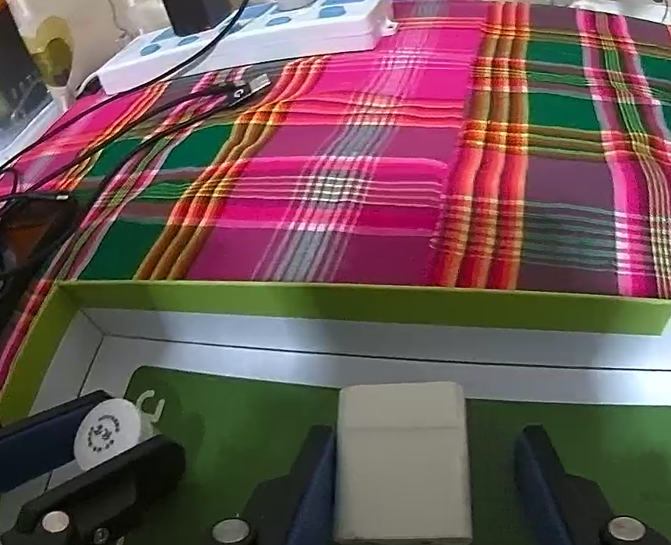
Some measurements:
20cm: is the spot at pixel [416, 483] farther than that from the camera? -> no
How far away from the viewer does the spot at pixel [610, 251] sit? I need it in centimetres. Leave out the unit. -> 15.1
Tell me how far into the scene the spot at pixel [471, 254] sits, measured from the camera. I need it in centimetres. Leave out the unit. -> 16.5
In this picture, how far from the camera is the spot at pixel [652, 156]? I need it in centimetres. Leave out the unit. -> 17.9
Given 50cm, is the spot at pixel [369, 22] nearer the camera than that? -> yes
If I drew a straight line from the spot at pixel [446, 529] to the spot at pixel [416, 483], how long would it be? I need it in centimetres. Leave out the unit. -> 1.3
